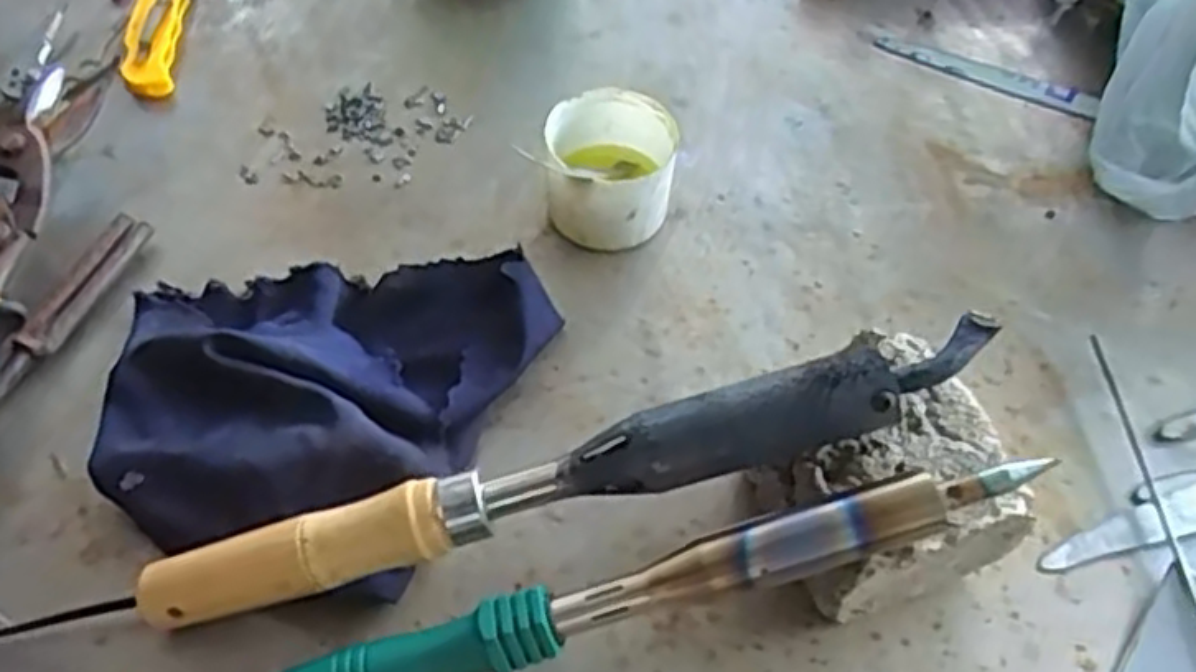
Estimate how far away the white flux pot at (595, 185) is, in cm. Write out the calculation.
Edges: (512, 147), (678, 147)
True size ≈ 8.4 cm
Size in the image = 678 − 512 = 166 px
Focal length ≈ 1020 px
Distance = focal length × true size / size in the image = 1020 × 8.4 / 166 = 51.6 cm
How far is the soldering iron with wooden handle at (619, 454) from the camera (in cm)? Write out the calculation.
Edges: (138, 613), (983, 347)
True size ≈ 33.3 cm
Size in the image = √((983 − 138)² + (613 − 347)²) = 886 px
Distance = focal length × true size / size in the image = 1020 × 33.3 / 886 = 38.3 cm
